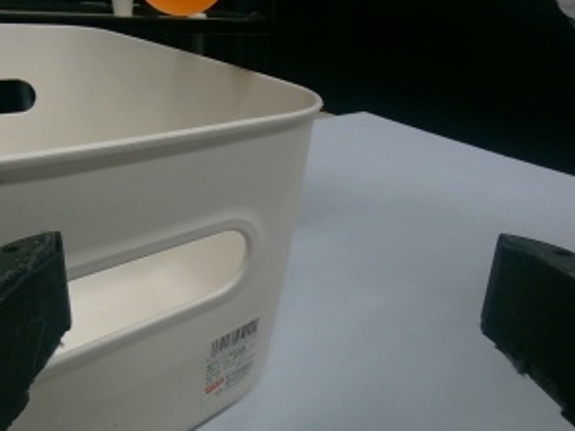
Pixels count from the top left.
| nearer the camera, pixel (154, 394) or pixel (389, 106) | Pixel (154, 394). |
| camera depth of pixel (34, 196) | 9.8 cm. |
| additional distance pixel (340, 63) beyond pixel (144, 61) | 68.5 cm. |
| lens-to-pixel (477, 377) distance | 26.5 cm. |
| estimated 3D distance, pixel (477, 377) to pixel (144, 61) | 28.1 cm. |
| lens-to-pixel (122, 100) distance | 29.2 cm. |
| line length pixel (389, 106) to pixel (34, 196) | 84.9 cm. |
